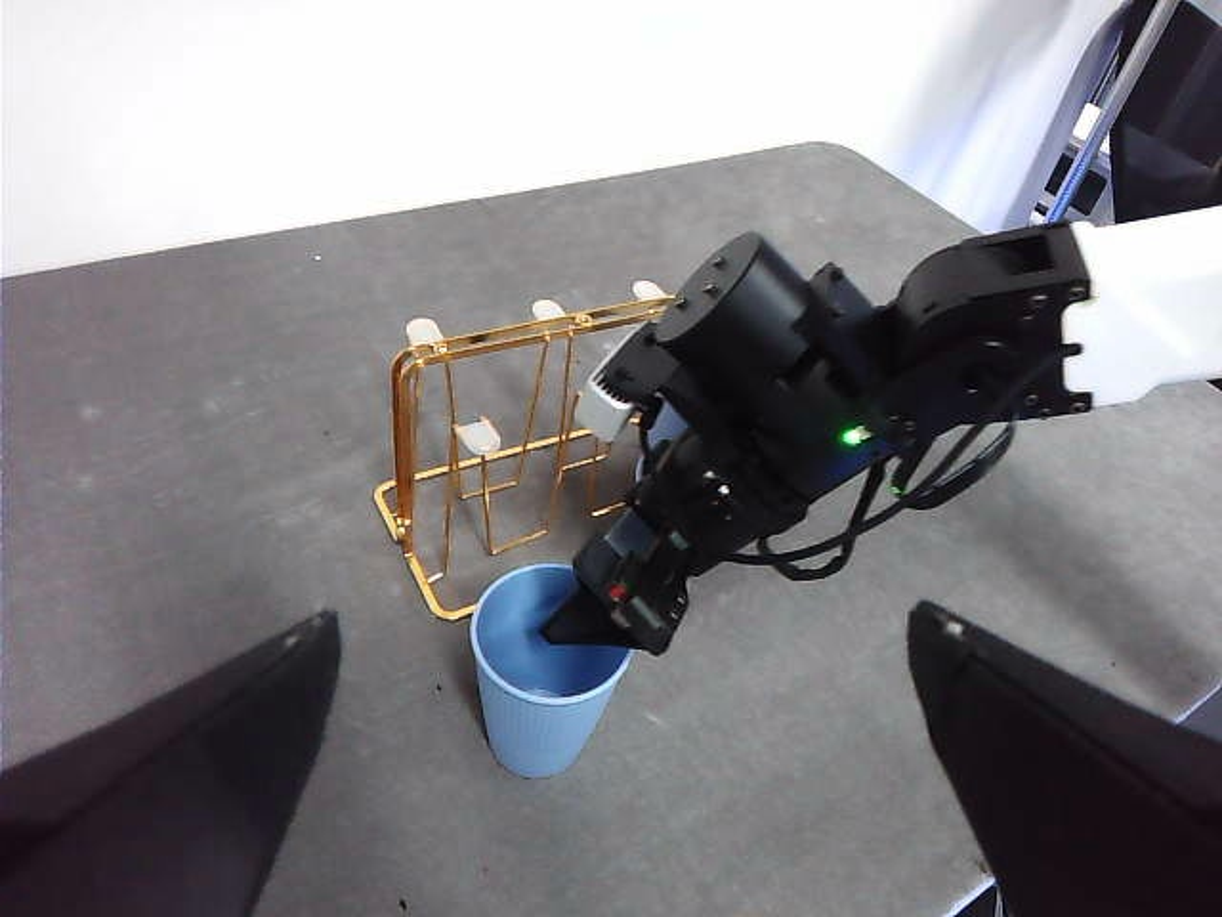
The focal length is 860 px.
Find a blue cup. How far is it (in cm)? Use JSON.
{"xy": [548, 717], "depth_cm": 42.7}
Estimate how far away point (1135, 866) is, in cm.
8.5
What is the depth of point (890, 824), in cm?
50.5
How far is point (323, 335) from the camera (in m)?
0.736
